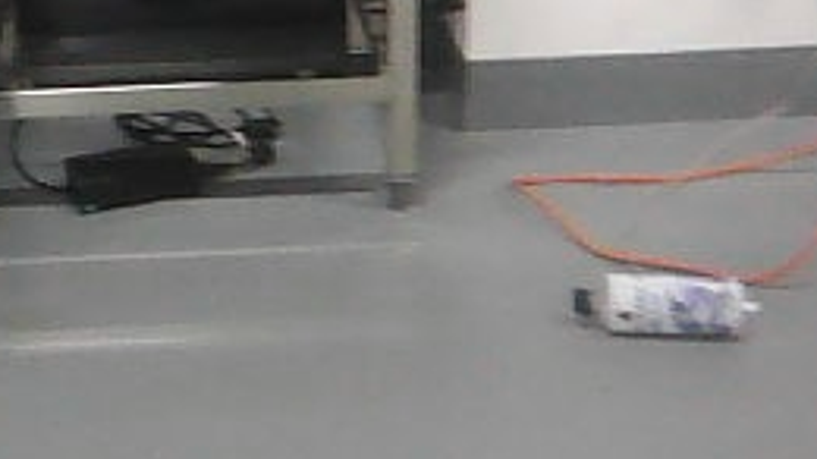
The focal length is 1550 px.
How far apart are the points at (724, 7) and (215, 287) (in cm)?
89.3
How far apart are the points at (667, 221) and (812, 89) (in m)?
0.41
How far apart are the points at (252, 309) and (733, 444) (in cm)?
59.1
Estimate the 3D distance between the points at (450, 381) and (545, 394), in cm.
10.3
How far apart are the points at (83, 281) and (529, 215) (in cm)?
58.7
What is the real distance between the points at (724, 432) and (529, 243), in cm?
40.4
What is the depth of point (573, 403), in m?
1.66
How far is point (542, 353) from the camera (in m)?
1.77
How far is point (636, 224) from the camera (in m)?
2.00
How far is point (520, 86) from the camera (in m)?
2.28
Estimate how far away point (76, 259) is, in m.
1.97
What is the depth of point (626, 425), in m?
1.62
